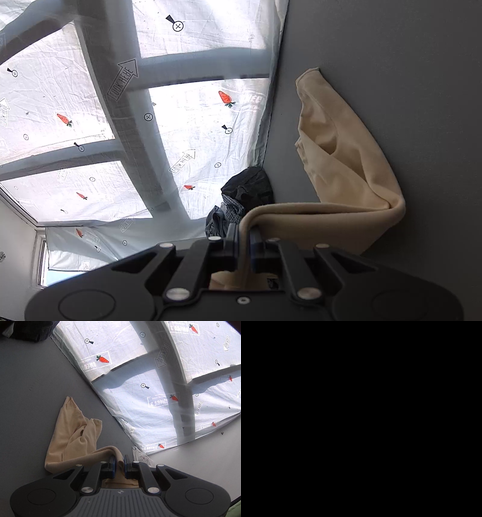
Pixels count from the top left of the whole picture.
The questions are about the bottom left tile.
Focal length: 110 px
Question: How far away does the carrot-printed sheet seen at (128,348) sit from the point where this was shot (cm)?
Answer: I'd estimate 44.7 cm.

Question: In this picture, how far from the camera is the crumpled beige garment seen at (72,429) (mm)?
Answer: Close to 328 mm.

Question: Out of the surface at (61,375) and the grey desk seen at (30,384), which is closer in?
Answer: The closer one is the grey desk seen at (30,384).

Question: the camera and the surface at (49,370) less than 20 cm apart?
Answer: no

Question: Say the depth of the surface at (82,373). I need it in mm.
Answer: The depth is 523 mm.

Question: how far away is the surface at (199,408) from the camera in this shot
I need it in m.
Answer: Looks like 0.683 m.

